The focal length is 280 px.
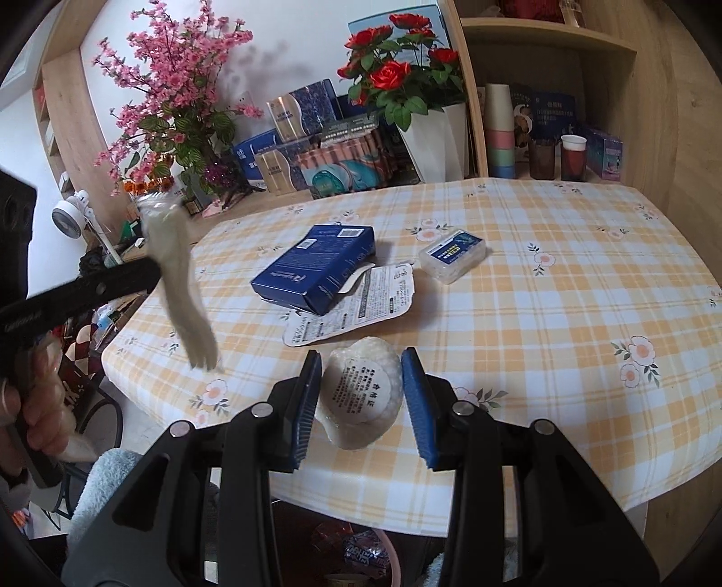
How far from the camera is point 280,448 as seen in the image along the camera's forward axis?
0.223 ft

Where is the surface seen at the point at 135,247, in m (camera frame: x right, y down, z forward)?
(-1.392, -0.258, 1.276)

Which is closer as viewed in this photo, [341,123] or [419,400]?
[419,400]

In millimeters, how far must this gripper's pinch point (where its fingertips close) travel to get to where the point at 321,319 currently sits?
197

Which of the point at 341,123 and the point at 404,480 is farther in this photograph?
the point at 341,123

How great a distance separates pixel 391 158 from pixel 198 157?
808 mm

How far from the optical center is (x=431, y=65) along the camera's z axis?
1.406ft

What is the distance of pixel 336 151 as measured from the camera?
587 mm

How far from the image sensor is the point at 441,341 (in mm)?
265

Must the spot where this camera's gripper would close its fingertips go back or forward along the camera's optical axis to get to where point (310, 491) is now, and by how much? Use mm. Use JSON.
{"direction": "forward", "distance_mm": 59}

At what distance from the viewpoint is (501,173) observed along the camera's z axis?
0.532 m

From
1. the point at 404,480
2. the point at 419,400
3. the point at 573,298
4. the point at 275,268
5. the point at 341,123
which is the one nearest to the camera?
the point at 419,400

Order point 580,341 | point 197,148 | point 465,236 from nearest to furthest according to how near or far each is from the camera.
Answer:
point 580,341
point 465,236
point 197,148

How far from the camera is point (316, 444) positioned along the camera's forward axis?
214 mm

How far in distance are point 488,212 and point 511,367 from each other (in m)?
0.294

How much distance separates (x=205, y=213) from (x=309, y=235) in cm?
91.5

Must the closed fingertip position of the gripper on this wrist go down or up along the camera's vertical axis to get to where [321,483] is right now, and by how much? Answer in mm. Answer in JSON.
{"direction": "down", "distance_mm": 125}

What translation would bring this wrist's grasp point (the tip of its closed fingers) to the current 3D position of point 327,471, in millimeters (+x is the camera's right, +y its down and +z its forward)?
(-30, 115, 65)

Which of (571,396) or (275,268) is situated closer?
(571,396)

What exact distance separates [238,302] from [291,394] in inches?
14.55

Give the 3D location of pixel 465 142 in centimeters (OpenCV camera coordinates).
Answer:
(23.3, -33.3, 53.3)

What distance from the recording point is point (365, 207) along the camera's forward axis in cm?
54.8

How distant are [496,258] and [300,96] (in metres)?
0.725

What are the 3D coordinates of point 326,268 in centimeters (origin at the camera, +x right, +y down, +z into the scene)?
(-4.2, -2.5, 33.1)

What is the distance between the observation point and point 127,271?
11.5cm

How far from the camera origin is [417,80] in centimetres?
42.0

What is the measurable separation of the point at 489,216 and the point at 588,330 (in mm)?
256
